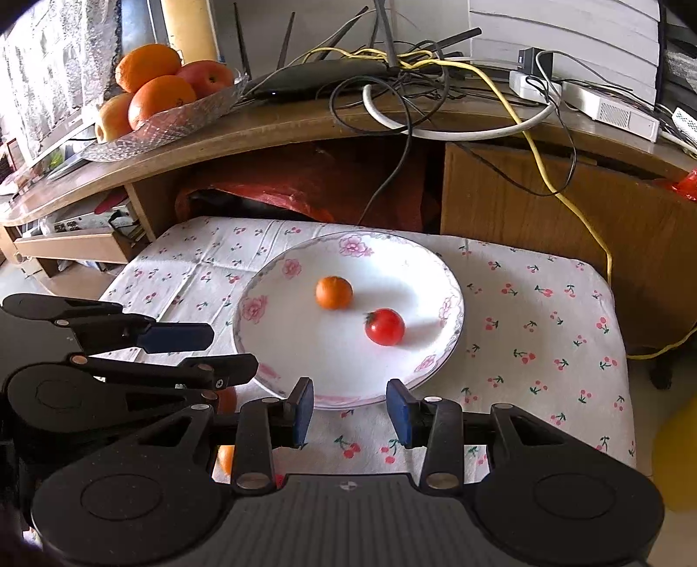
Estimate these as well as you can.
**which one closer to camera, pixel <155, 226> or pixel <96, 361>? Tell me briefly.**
Pixel <96, 361> is closer.

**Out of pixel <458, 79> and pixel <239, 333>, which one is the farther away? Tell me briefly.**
Pixel <458, 79>, by depth.

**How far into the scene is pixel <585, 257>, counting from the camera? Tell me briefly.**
I'd say 28.1 cm.

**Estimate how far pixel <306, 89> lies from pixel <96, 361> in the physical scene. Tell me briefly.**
Roughly 37.4 cm.

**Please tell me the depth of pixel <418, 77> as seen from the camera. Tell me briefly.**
Approximately 29.5 cm.

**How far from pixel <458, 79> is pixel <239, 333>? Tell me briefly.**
The distance is about 50.6 cm.

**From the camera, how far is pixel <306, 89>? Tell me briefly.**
Looks like 33.1 cm.

